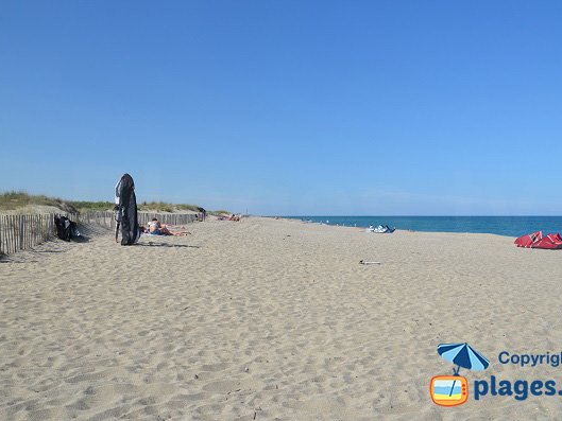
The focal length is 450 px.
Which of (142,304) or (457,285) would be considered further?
(457,285)

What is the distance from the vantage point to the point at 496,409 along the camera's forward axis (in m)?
3.67

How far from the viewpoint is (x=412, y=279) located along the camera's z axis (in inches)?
386

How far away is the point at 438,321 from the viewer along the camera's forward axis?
625 cm

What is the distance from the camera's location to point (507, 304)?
7432mm

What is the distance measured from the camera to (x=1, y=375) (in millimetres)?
3996

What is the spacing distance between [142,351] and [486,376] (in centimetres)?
351

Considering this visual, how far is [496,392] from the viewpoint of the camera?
4017 millimetres

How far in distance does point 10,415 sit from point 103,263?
7292 mm

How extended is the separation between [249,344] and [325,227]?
129 feet

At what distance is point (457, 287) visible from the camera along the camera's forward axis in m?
8.90

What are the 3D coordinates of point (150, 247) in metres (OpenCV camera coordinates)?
(-3.98, 1.14, 13.85)

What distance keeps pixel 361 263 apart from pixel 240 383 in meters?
8.50

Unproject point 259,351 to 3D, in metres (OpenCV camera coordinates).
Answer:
(-0.23, 1.54, 4.91)

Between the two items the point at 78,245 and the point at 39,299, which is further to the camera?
the point at 78,245

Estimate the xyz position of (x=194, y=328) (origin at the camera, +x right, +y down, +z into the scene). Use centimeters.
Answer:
(-108, 149, 572)

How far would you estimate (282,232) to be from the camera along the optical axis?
2721cm

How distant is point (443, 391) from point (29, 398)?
11.4 ft

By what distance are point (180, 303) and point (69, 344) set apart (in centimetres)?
213

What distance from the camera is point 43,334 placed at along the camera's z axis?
205 inches

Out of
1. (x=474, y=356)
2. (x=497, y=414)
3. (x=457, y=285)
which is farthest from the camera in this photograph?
(x=457, y=285)

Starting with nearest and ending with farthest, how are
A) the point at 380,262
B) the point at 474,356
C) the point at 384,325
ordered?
the point at 474,356
the point at 384,325
the point at 380,262

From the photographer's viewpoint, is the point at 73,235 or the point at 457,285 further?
the point at 73,235
